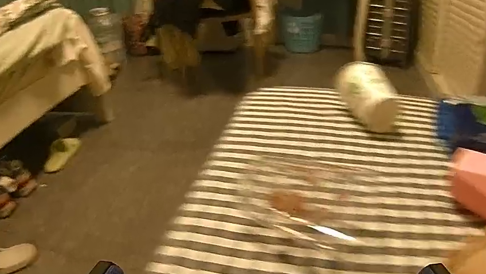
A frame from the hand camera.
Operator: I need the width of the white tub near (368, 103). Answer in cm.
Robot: 6.7 centimeters
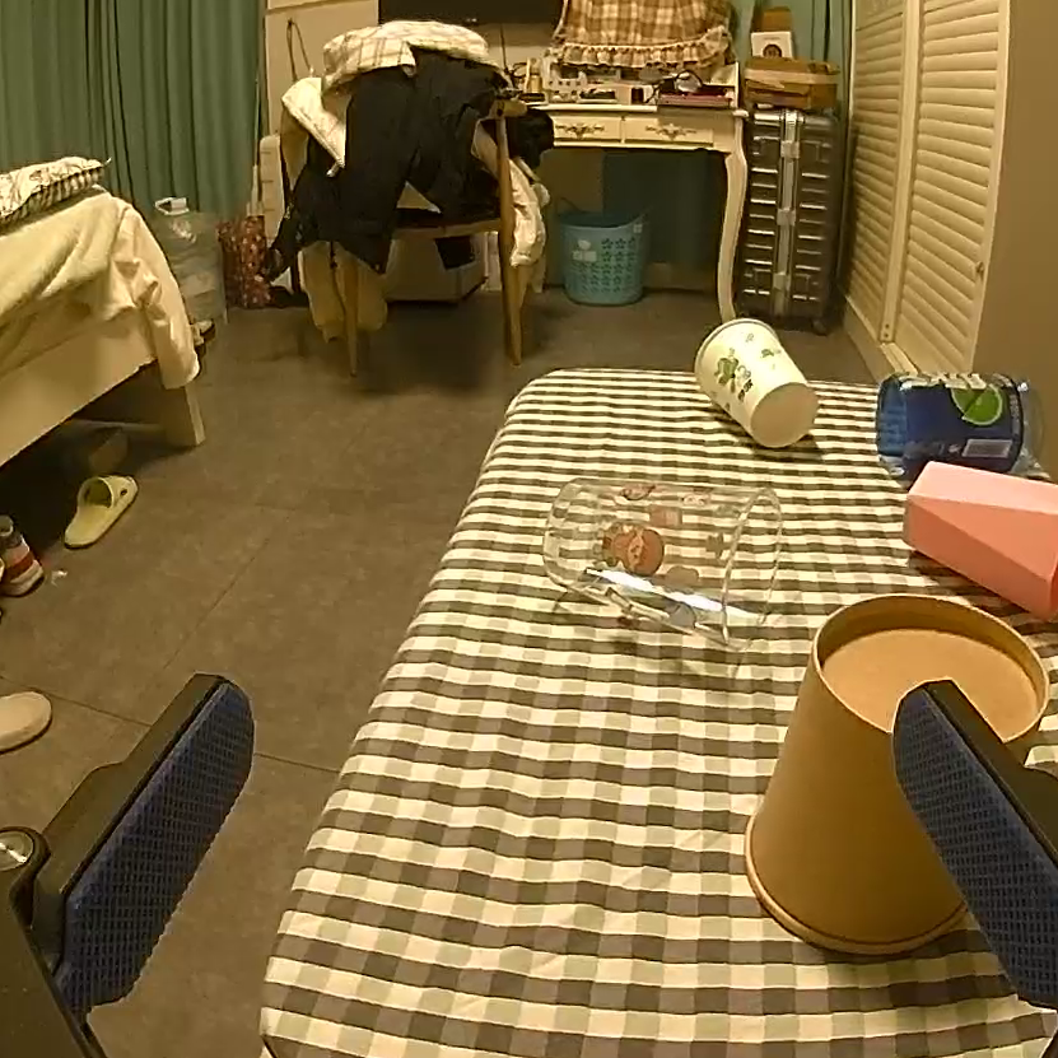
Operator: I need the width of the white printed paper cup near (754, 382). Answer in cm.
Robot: 6.2 centimeters
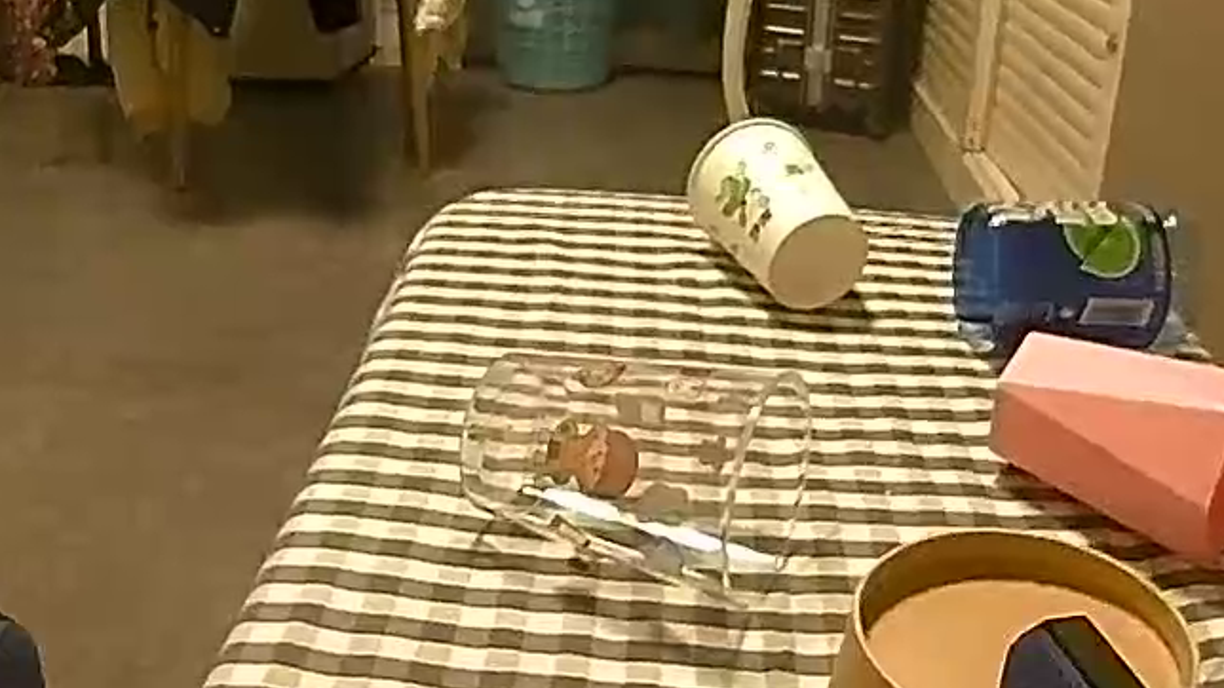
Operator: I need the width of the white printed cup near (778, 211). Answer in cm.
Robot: 6.2 centimeters
